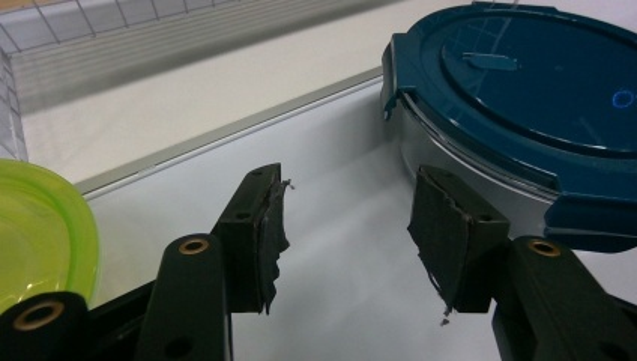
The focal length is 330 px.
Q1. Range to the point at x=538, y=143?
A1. 12.1cm

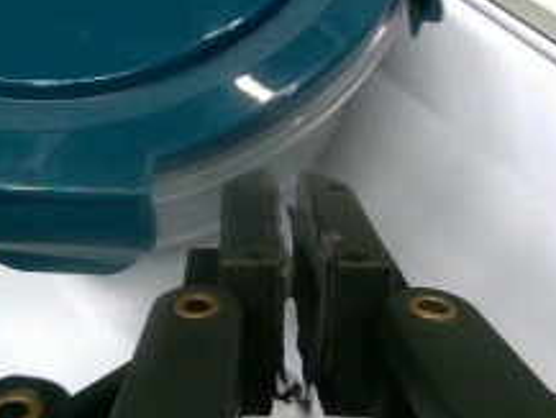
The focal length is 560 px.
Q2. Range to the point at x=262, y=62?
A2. 10.7cm

